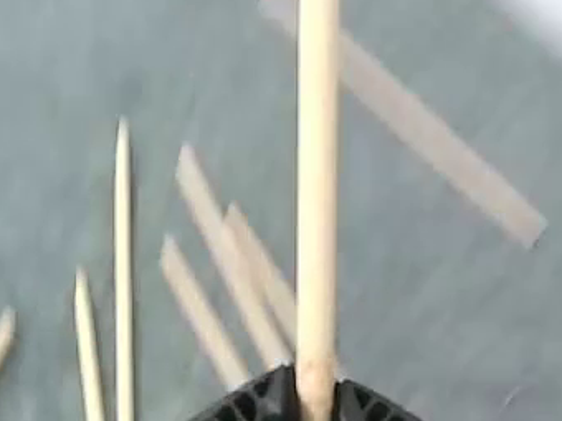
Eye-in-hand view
Which object lies further away from the lens, pixel <30, 400> or pixel <149, 190>? Reply in plain English.

The farther one is pixel <149, 190>.

What's the camera depth reading for pixel <347, 182>? Reply in plain English.

Close to 368 mm.

How far does pixel <511, 398> lie from the point of view of this shot? Reply in plain English.

Around 314 mm.

Quick one: depth of pixel <28, 288>? Reply in plain English.

Roughly 340 mm.

What distance separates pixel <108, 126> from the camera? Reply in plain English.

It's about 381 mm away.

how far pixel <108, 126> from pixel <149, 190>
Reply in plain English.

Roughly 42 mm in a straight line.

